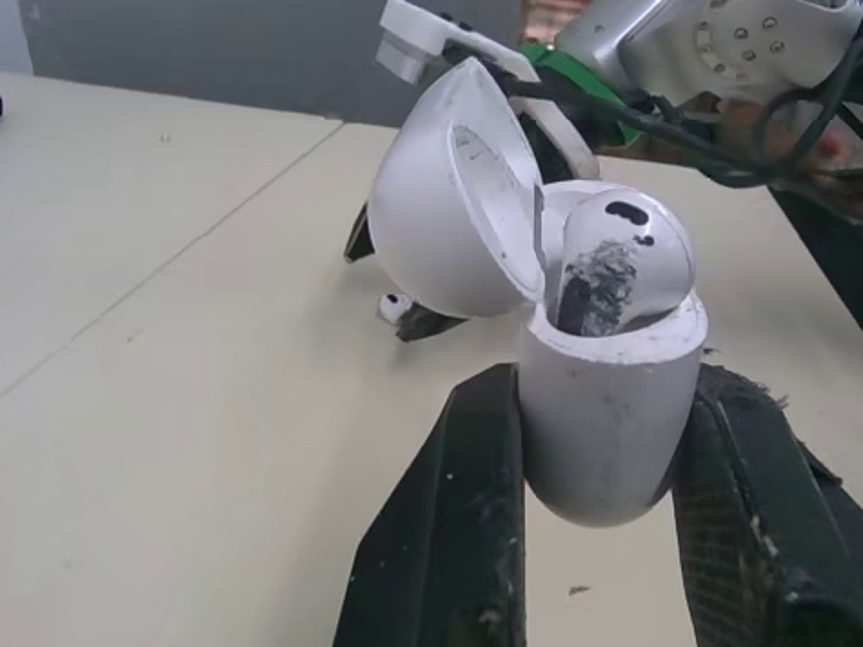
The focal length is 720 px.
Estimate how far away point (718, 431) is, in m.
0.072
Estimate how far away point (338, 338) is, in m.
0.332
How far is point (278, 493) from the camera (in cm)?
24.3
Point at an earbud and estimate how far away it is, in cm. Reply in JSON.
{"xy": [627, 269], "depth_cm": 7.3}
